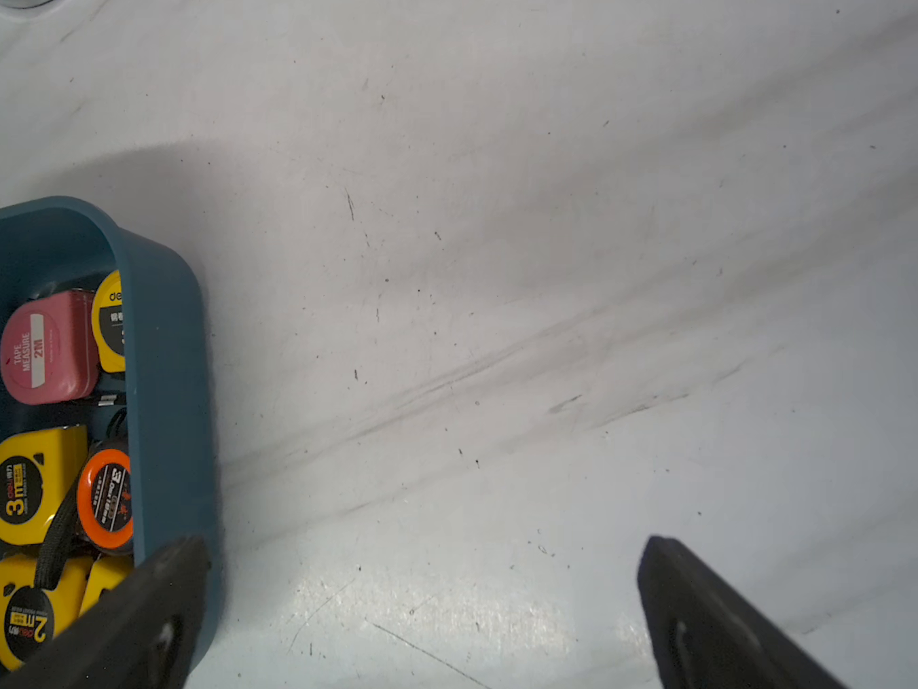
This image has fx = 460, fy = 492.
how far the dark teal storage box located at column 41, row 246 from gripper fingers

292 mm

